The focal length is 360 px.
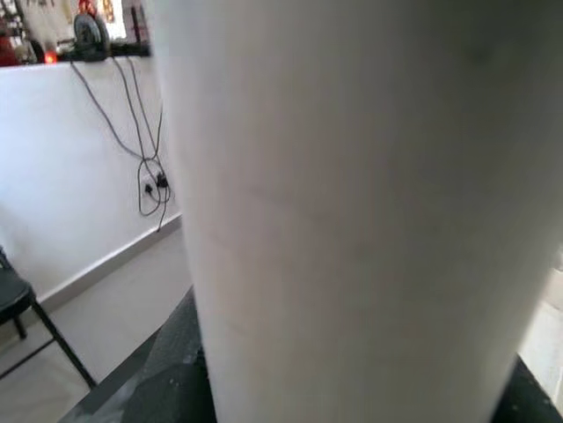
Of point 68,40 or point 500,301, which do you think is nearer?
point 500,301

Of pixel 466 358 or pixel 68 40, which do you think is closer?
pixel 466 358

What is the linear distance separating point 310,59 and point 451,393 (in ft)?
0.18

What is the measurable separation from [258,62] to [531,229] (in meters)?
0.04

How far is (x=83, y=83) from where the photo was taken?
1.17 metres

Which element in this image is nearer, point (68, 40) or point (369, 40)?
point (369, 40)

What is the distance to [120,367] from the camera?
23.5 cm

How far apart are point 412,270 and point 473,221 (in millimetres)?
10

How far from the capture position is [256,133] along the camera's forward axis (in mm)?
47

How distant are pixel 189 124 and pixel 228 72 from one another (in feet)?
0.03

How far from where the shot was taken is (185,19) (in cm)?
4.7

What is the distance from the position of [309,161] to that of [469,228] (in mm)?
23

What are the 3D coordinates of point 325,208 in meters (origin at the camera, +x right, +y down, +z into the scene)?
(0.006, 0.000, 0.047)

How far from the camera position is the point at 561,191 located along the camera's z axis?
4.8cm

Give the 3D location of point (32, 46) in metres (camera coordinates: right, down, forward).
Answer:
(-0.749, -0.488, 1.070)

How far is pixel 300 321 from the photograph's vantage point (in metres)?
0.05

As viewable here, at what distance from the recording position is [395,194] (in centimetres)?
4.5

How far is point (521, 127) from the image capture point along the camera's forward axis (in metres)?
0.04

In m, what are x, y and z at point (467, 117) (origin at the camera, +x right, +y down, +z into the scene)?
(0.022, -0.011, 0.042)

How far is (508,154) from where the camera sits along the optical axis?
0.04m
